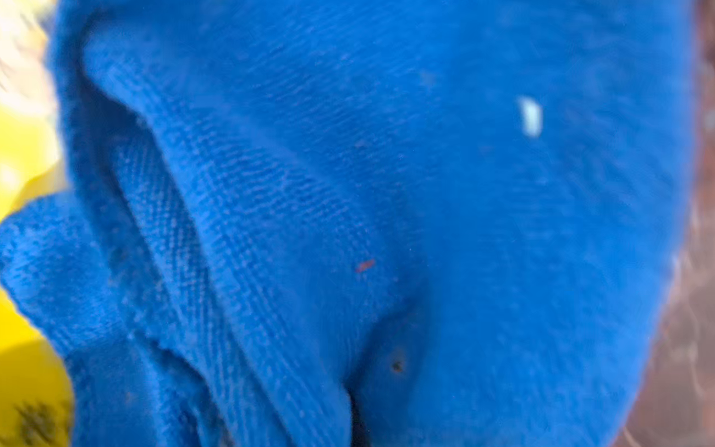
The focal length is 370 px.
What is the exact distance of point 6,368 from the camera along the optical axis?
0.097 m

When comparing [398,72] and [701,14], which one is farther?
[701,14]

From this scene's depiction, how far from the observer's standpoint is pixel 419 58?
69 mm

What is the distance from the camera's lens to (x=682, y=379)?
13.2cm

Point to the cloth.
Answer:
[362,93]

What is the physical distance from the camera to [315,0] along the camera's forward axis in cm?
6.4

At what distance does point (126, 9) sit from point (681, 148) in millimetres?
131

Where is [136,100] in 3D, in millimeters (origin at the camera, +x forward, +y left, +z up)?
(61, 40, 21)

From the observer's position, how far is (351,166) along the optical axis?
7.6 centimetres

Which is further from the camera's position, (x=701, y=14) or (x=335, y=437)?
(x=701, y=14)

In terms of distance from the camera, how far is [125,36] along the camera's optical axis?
6.2 centimetres

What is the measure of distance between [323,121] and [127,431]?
0.289 feet

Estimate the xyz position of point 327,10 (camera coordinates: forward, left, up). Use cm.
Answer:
(6.4, 0.6, 3.6)

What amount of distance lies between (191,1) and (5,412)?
0.408 ft

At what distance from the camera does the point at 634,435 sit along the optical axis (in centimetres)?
13.8

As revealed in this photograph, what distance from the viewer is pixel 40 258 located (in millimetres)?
78
